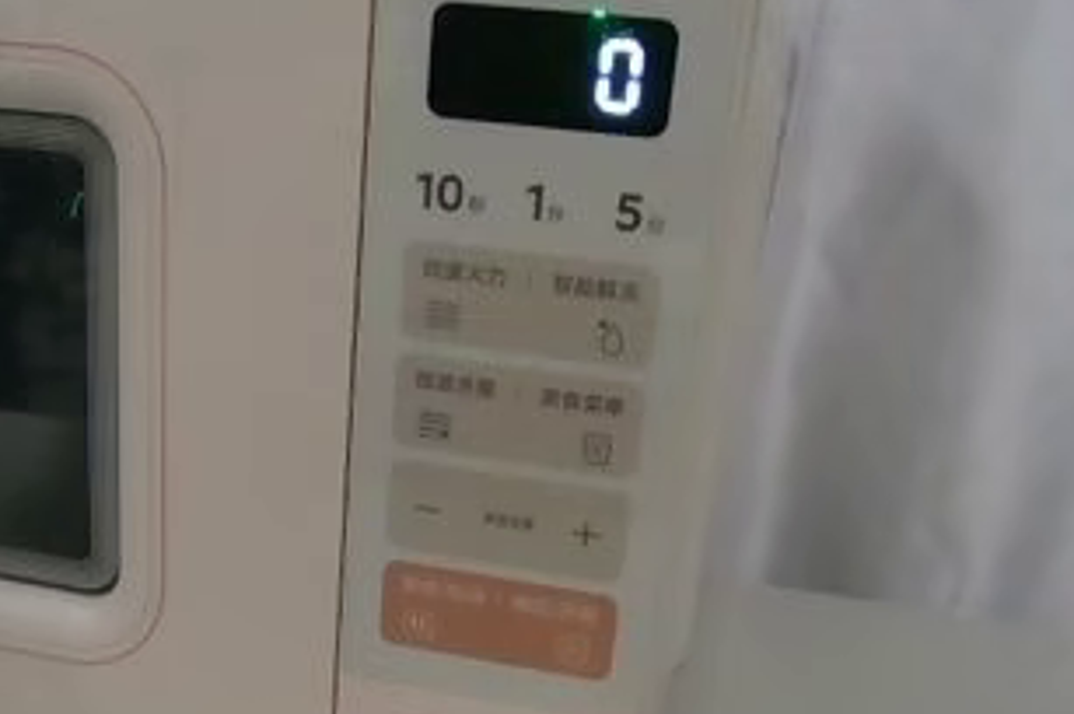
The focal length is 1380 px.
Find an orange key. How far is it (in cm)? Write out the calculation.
Position in the image: (502, 624)
Edges: (384, 601), (612, 639)
Apparent size = √((612 − 384)² + (639 − 601)²) = 231 px
Physical size ≈ 5.7 cm
Distance = focal length × physical size ÷ apparent size = 1380 × 5.7 ÷ 231 = 34.1 cm
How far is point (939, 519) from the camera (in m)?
0.656
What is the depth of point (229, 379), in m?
0.340
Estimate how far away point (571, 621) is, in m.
0.338
